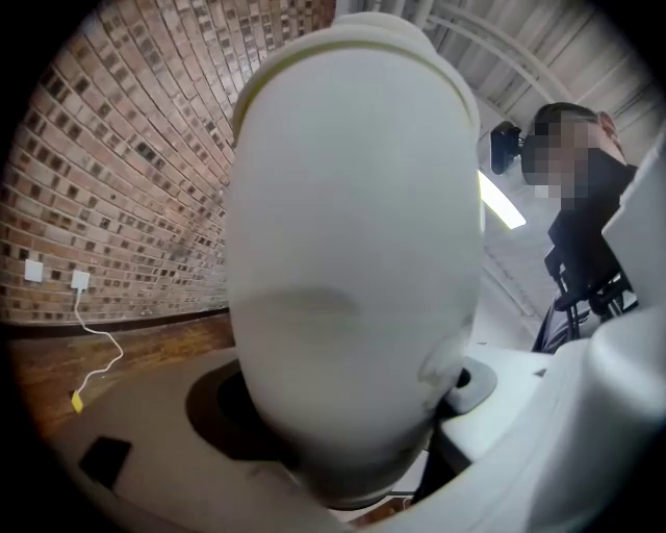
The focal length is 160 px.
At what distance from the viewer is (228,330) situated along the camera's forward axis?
128.7 centimetres

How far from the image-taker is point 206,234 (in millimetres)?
806

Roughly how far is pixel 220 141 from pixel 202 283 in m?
1.01

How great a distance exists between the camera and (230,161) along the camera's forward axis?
0.67 meters

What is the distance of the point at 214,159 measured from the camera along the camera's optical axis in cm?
58.2

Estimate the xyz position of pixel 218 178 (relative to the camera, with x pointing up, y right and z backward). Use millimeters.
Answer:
(452, -706, -668)

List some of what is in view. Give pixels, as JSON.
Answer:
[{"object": "container", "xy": [354, 260]}]

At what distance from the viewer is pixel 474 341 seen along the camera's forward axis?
2111 millimetres

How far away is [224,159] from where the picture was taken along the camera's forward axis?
2.073 feet

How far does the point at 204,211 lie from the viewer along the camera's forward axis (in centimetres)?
70.7

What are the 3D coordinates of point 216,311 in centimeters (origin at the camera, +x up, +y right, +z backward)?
(-52.7, -130.1, -128.4)

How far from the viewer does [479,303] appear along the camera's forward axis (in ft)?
7.32
